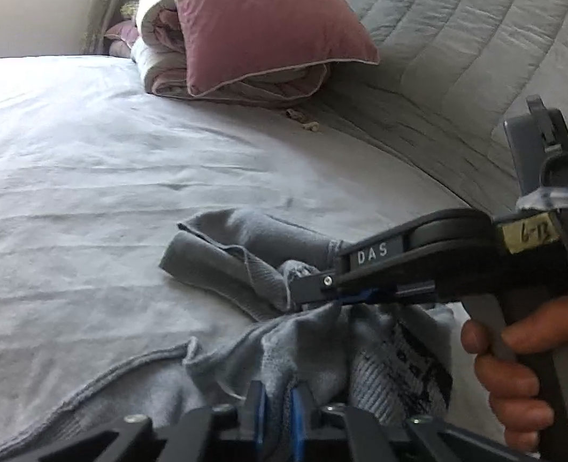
**Question:** Report the depth value at the rolled duvet located at (169, 46). Give it in metres.
**Answer:** Around 0.871 m

**Question:** Looking at this photo, what's the depth of the spot at (49, 331), in metres?
**Answer:** Around 0.219 m

**Question:** Need the farther of the spot at (111, 180) and the spot at (491, 212) from the camera.
**Answer:** The spot at (491, 212)

**Question:** Say the depth of the spot at (435, 6). Give it in metres.
**Answer:** Around 0.872 m

**Question:** how far away is the rolled duvet located at (169, 46) from the spot at (111, 180)
Give it in metres.
**Answer:** Around 0.587 m

**Question:** Where along the depth axis is the spot at (17, 416), counting from the camera, in metres?
**Answer:** Around 0.162 m

